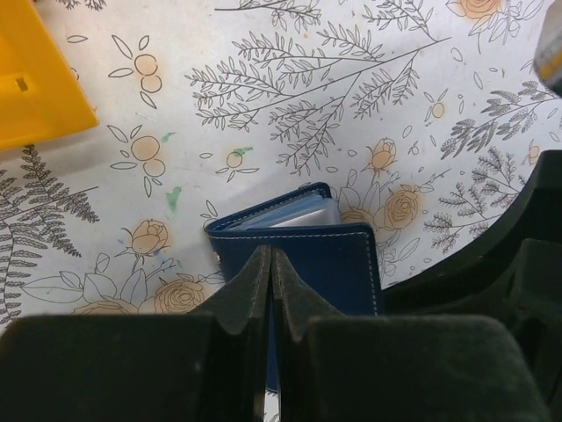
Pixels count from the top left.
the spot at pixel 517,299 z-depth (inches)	3.2
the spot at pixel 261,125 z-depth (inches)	7.0
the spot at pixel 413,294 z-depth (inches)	6.4
